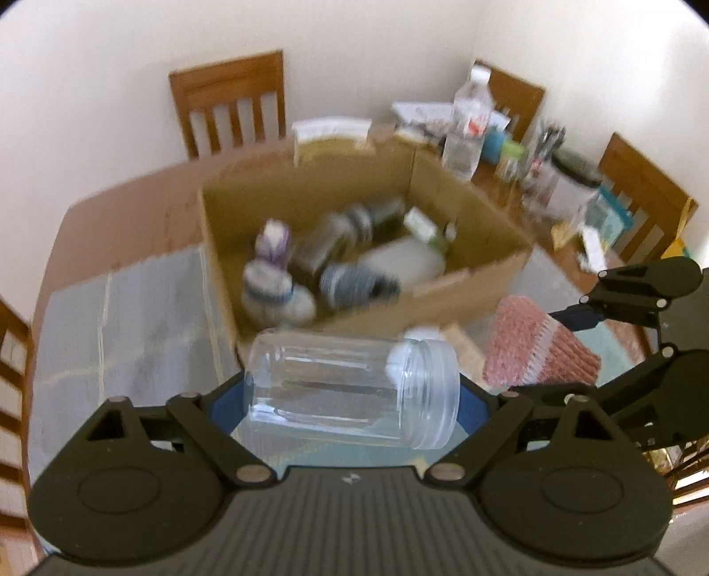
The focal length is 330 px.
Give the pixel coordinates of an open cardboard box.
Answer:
(443,284)

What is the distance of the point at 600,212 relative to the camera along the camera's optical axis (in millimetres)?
625

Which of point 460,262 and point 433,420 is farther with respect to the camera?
point 460,262

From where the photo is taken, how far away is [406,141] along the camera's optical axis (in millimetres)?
665

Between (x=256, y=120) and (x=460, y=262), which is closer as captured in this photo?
(x=460, y=262)

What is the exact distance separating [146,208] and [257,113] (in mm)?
695

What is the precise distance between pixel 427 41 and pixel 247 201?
124.3 centimetres

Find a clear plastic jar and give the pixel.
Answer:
(350, 386)

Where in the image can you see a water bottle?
(468, 120)

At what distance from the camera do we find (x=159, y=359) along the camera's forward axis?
0.298 m

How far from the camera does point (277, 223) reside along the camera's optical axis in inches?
15.62

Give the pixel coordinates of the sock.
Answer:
[532, 346]

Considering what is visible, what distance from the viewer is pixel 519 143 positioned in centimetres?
111.1

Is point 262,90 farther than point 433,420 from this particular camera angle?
Yes

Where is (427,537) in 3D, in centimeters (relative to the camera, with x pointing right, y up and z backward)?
(1.2, -3.8, -4.1)

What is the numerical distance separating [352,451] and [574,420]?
0.739ft

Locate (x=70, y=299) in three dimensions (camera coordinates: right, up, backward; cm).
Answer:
(-39.2, -0.4, -33.8)

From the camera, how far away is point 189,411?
82mm

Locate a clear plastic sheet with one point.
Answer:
(133, 319)

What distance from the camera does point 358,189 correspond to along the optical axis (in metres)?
0.416

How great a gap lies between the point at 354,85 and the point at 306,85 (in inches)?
7.79

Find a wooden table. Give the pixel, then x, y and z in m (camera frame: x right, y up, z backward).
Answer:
(133,195), at (-0.406, 0.190, -0.500)

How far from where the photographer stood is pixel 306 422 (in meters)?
0.118
